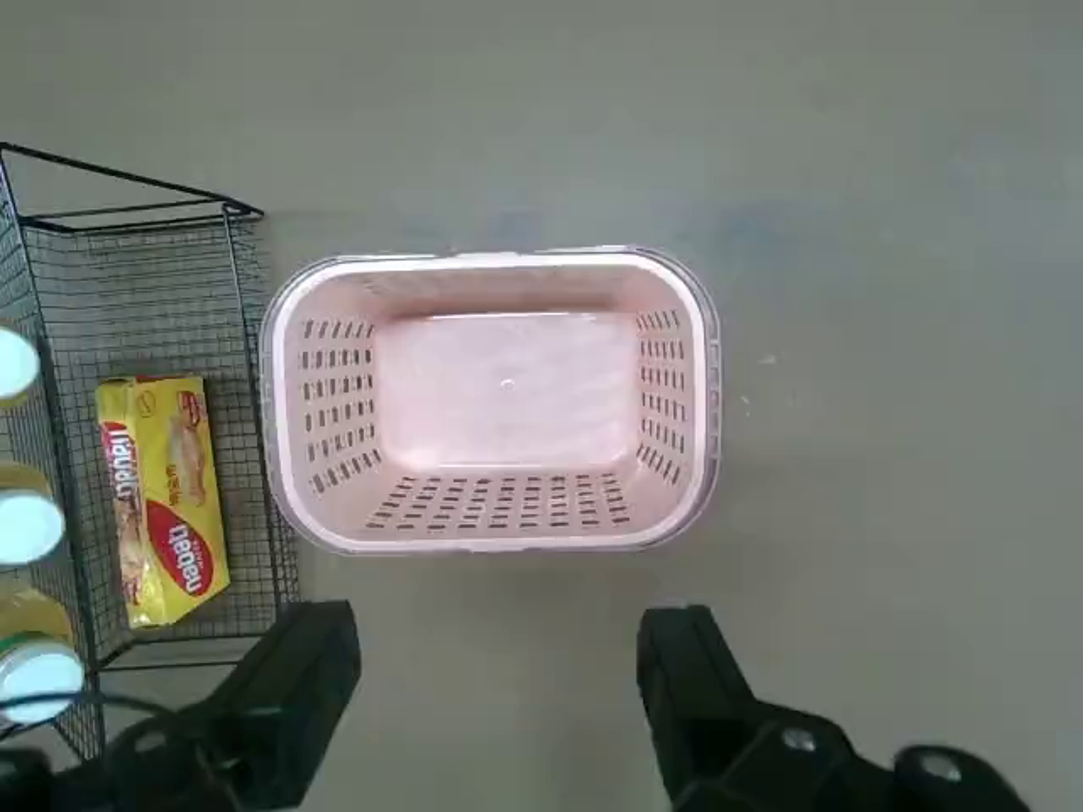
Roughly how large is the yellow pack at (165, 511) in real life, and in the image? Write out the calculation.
Physical span: about 20.0 cm
Opposite edges: (147, 378), (181, 617)
Span in pixels = sqrt((181 - 147)^2 + (617 - 378)^2) = 241 px
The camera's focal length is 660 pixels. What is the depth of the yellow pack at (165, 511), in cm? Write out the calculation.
Depth = focal length * physical span / span in pixels = 660 * 20.0 / 241 = 54.8 cm
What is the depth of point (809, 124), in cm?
56.9
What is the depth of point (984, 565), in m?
0.606
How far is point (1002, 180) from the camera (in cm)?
57.0
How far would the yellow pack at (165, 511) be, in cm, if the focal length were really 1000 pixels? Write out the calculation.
Depth = focal length * physical span / span in pixels = 1000 * 20.0 / 241 = 83.0 cm
